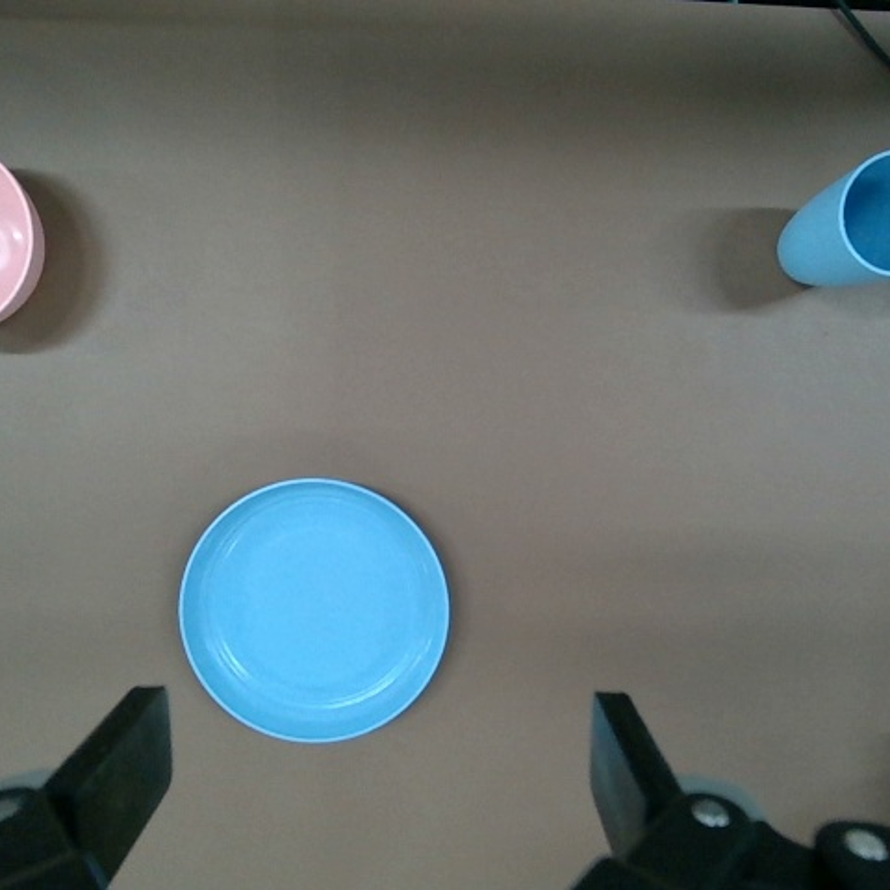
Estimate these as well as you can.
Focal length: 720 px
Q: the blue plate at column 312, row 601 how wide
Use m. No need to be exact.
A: 0.20 m
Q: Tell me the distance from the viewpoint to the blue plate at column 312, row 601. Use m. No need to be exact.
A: 0.55 m
